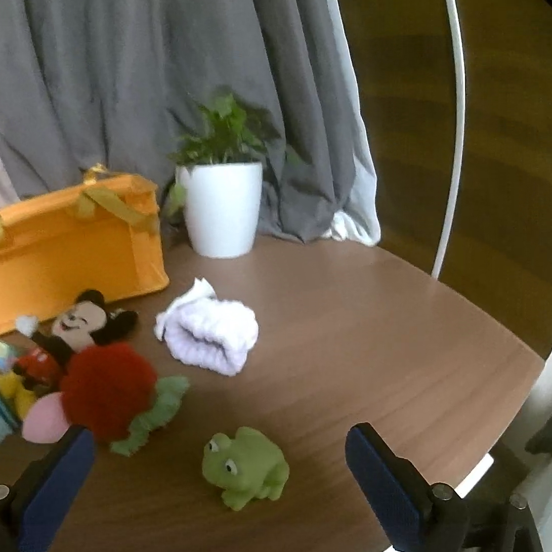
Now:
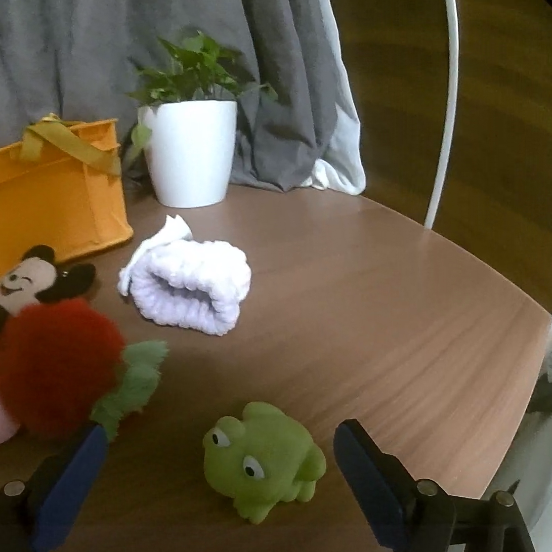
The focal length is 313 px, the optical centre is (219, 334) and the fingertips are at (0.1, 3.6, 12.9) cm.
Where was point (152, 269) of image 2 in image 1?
[180, 323]
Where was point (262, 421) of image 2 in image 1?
[245, 439]
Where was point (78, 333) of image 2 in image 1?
[125, 370]
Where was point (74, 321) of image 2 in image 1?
[120, 360]
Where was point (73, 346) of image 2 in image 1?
[121, 378]
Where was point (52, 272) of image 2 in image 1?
[103, 316]
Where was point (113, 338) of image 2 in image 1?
[149, 373]
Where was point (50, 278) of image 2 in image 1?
[102, 321]
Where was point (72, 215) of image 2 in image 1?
[118, 265]
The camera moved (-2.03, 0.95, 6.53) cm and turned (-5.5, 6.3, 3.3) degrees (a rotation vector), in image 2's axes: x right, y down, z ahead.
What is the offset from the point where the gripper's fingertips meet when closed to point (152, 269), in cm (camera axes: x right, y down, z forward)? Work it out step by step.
In image 1: (180, 323)
Lens distortion: too large to triangulate
Estimated depth ≈ 20.1 cm
Right of the camera ≈ -4.5 cm
Down from the camera ≈ -4.3 cm
Offset = (right, down, depth) - fingertips = (-4.5, -4.3, 20.1) - (0.1, 3.6, 12.9) = (-4.6, -7.9, 7.2) cm
Would the fingertips close on that exact spot? no
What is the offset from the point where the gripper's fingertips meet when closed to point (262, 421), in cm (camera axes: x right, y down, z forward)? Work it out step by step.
In image 1: (245, 439)
Lens distortion: small
Corrected for the turn = (245, 439) rotated by (5.5, -6.3, -3.3) degrees = (215, 406)
Parallax in x = 215 - 262 = -47 px
Pixels from centre = 215 - 219 = -4 px
Depth = (focal length × move right - pixels from centre × move ahead) / parallax = (313 × (-2.03) - (-4) × 6.53) / (-47) = (-635.39 - (-26.12)) / (-47) = -609.27 / (-47) = 13.0 cm
Right of the camera = (x - centre x) × depth / focal length = (262 - 219) × 13.0 / 313 = 1.8 cm
Down from the camera = (y - centre y) × depth / focal length = (421 - 334) × 13.0 / 313 = 3.6 cm
Offset = (right, down, depth) - fingertips = (1.8, 3.6, 13.0) - (0.1, 3.6, 12.9) = (1.7, 0.0, 0.1) cm
Would the fingertips close on that exact spot? yes
